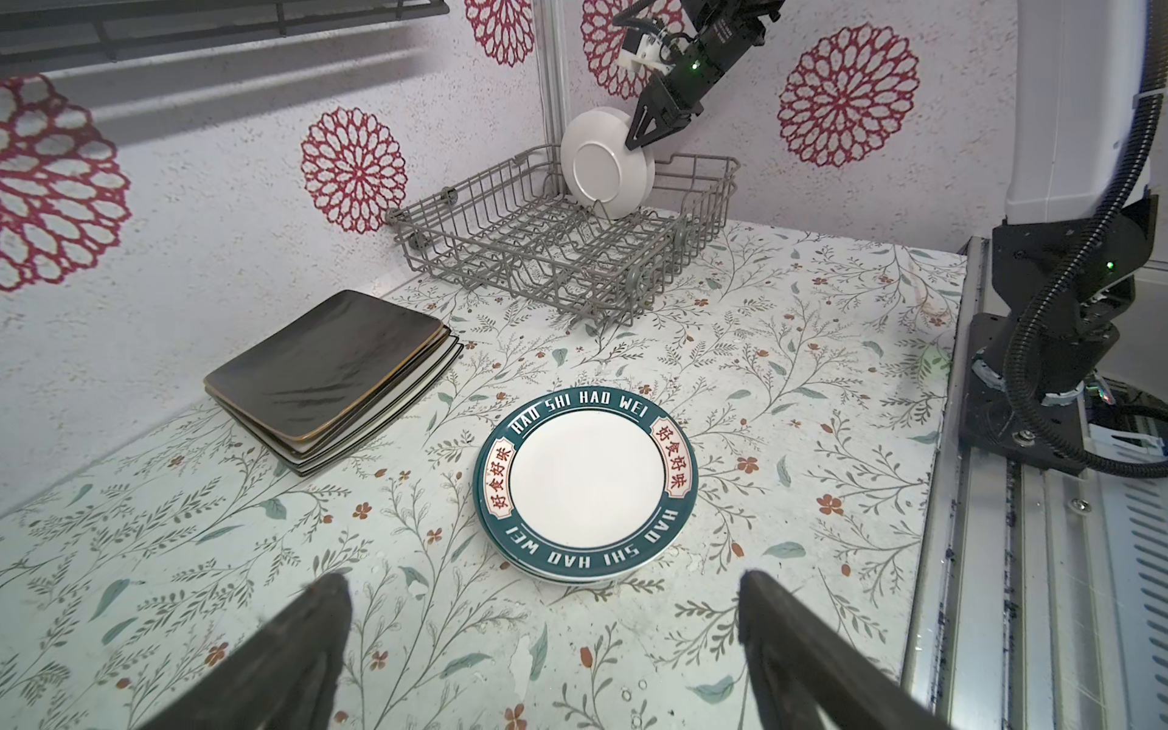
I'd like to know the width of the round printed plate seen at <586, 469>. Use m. about 0.182 metres
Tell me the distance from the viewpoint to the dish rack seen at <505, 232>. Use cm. about 80.5 centimetres
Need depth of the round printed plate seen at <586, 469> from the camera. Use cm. about 36.4 centimetres
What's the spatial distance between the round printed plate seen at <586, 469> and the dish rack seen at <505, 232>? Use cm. about 56.3 centimetres
